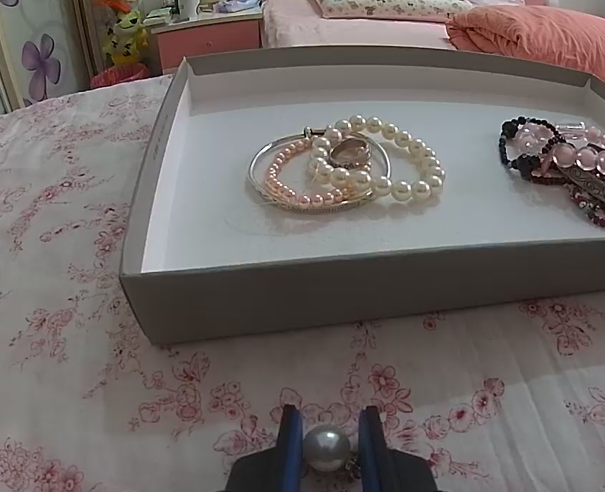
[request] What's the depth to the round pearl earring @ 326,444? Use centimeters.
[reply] 10.9
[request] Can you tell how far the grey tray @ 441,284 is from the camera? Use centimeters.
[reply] 13.9
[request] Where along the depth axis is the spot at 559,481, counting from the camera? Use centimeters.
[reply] 10.3
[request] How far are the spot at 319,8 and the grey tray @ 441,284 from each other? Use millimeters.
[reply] 1842
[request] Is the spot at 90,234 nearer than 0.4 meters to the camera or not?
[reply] yes
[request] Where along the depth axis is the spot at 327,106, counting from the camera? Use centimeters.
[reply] 27.5
